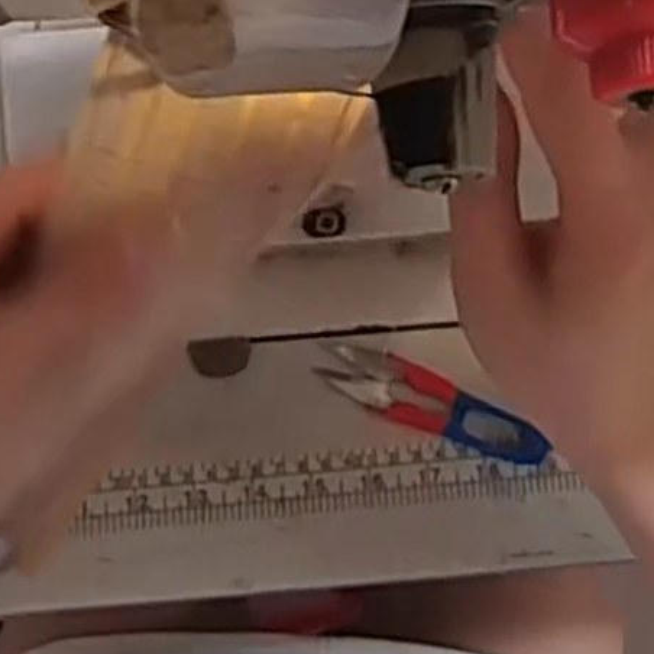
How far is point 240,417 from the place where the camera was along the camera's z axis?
0.495m

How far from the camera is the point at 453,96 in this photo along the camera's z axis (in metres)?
0.177

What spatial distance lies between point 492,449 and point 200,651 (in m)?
0.250

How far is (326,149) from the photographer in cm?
47.3

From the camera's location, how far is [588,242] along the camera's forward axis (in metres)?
0.270

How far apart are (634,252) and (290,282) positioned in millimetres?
240

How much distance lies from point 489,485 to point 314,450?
7.8 cm

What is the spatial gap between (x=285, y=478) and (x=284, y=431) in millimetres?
22

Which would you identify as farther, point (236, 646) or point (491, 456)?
point (236, 646)

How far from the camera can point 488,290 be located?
289mm

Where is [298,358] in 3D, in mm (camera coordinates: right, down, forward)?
(-13, 14, 494)

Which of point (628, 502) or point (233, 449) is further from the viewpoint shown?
point (233, 449)

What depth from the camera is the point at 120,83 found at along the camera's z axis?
306 mm

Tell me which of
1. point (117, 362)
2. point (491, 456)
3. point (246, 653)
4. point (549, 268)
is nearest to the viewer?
point (549, 268)

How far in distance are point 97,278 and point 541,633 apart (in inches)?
17.85

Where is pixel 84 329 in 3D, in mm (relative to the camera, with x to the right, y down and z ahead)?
(-69, 1, 315)

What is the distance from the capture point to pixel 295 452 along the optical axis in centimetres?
49.2

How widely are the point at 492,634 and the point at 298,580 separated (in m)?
0.246

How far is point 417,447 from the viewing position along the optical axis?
48.7 cm

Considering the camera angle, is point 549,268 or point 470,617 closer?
point 549,268

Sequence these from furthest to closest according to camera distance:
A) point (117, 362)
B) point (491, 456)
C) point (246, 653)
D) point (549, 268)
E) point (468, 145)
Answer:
1. point (246, 653)
2. point (491, 456)
3. point (117, 362)
4. point (549, 268)
5. point (468, 145)

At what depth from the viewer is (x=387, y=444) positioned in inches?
19.19

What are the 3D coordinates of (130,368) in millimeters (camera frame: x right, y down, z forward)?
(-60, 13, 336)
